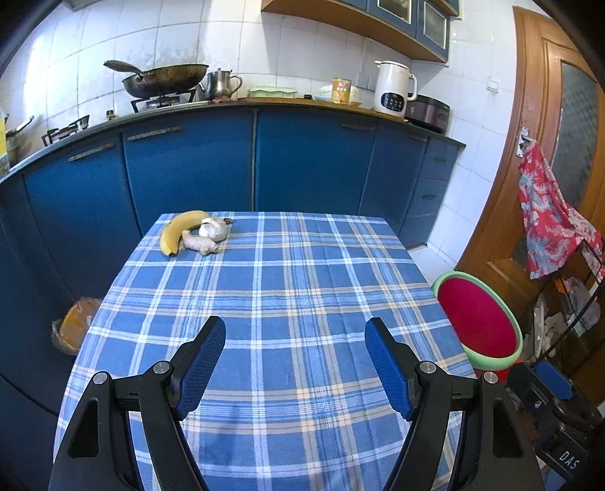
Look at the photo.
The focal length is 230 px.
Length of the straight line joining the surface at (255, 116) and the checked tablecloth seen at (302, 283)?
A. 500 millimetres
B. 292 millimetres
A. 500 millimetres
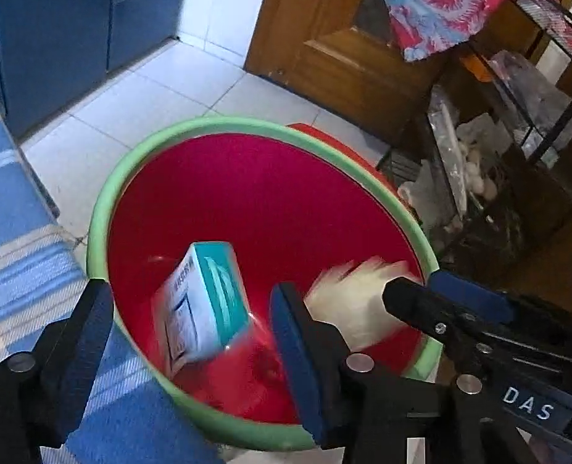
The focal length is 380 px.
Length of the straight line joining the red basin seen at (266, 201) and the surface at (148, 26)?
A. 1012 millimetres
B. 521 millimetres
A. 1012 millimetres
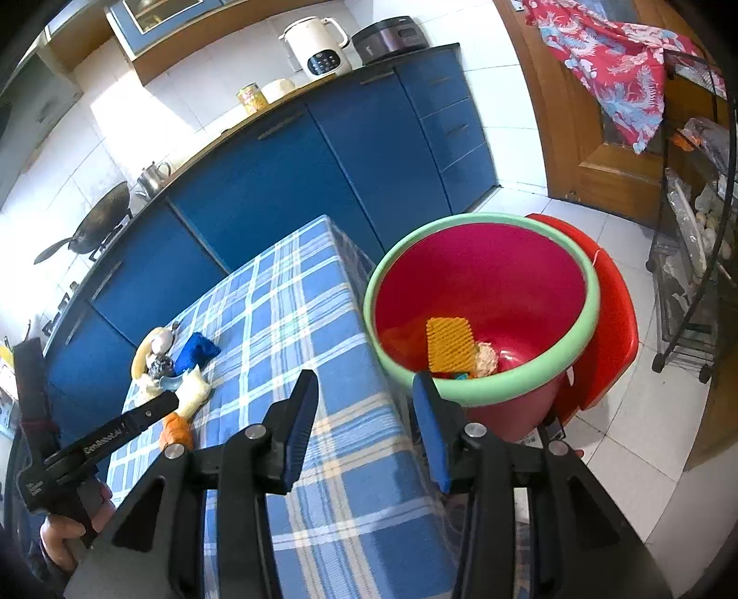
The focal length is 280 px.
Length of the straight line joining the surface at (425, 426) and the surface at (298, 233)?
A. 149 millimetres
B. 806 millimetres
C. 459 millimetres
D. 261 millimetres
C. 459 millimetres
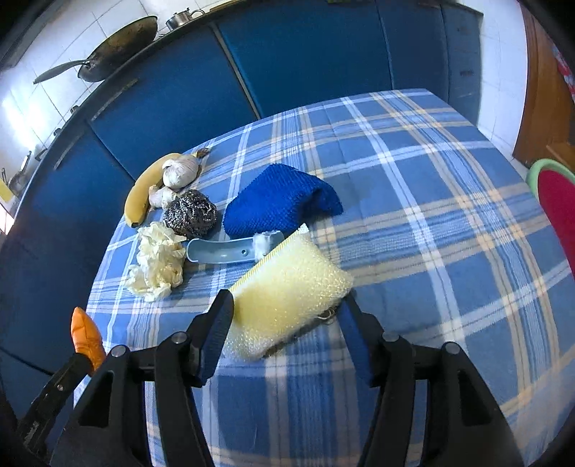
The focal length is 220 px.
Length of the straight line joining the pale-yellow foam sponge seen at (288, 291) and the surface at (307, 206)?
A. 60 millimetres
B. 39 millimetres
A. 60 millimetres
